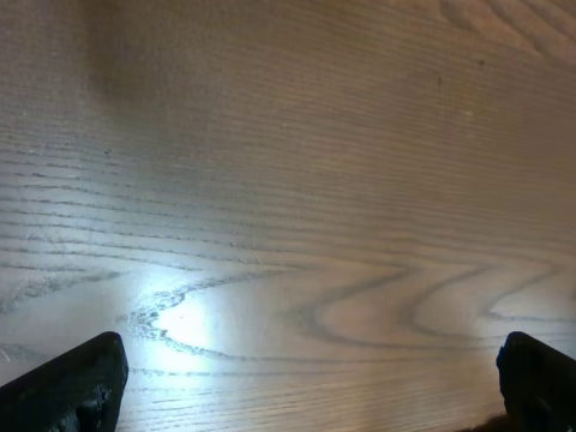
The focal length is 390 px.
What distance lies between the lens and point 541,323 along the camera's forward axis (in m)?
0.411

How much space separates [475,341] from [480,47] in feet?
0.898

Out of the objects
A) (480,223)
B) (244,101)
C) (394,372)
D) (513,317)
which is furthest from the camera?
(513,317)

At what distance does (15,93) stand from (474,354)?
1.395 ft

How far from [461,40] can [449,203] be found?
0.121 meters

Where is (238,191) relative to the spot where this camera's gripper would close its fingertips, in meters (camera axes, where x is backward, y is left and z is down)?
(-0.149, 0.035, -0.049)

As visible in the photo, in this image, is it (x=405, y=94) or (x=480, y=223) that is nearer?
(x=405, y=94)

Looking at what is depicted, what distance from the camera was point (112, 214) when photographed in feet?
0.732

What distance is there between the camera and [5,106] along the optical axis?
0.626ft

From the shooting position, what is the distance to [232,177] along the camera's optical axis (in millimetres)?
240

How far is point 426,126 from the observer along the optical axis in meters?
0.276

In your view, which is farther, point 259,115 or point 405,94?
point 405,94

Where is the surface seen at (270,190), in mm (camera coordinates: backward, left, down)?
(-251, 11, -16)

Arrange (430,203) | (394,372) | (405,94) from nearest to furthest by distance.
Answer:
(405,94) < (430,203) < (394,372)

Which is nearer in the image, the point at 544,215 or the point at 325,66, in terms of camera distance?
the point at 325,66

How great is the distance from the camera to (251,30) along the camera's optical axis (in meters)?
0.216

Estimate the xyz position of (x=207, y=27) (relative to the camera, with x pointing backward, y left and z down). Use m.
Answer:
(-0.208, 0.043, -0.100)

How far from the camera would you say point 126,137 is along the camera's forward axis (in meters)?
0.213

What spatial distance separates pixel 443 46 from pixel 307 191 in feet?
0.446

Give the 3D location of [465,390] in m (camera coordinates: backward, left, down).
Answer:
(-0.401, -0.188, 0.185)

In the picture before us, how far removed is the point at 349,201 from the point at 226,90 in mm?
112

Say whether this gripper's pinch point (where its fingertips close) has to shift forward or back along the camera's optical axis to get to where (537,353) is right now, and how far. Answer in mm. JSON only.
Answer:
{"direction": "back", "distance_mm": 17}

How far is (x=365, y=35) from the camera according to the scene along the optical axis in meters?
0.239

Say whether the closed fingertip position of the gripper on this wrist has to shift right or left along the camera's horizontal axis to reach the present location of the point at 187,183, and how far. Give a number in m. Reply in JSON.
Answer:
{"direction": "left", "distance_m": 0.063}

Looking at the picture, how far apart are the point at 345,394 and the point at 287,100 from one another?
253mm

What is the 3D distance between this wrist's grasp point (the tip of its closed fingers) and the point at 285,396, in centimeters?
24.7

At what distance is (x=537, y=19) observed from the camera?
0.279m
